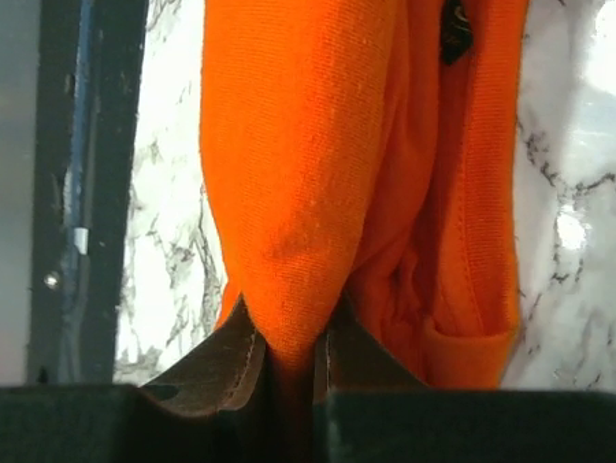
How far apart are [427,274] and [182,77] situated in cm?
14.3

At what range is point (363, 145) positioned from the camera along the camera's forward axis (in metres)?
0.101

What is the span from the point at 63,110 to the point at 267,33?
0.262 m

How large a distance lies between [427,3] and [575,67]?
0.037 meters

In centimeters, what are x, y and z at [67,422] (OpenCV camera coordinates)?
(-1.5, 1.2, 3.4)

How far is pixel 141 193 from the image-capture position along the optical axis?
0.263 m

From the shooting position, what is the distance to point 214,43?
0.358ft

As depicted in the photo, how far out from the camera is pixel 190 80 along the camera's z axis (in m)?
0.225

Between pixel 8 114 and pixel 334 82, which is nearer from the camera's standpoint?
pixel 334 82

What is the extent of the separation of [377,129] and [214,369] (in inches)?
2.09

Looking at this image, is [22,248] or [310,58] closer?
[310,58]

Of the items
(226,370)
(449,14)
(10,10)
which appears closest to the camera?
(226,370)

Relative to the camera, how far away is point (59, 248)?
0.339 m

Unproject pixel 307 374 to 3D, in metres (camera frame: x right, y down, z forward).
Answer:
(0.000, 0.028, 0.105)

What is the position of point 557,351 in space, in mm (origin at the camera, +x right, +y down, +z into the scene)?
(60, 29, 127)

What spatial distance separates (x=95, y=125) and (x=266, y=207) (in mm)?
227

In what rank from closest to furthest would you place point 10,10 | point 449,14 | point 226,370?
1. point 226,370
2. point 449,14
3. point 10,10

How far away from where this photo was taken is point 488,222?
0.435ft

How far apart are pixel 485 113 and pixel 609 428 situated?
4.30 inches

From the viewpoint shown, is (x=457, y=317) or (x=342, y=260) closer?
(x=342, y=260)

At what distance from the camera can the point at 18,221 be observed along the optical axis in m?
0.390

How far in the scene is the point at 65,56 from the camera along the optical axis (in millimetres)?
310

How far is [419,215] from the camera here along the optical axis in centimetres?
14.5
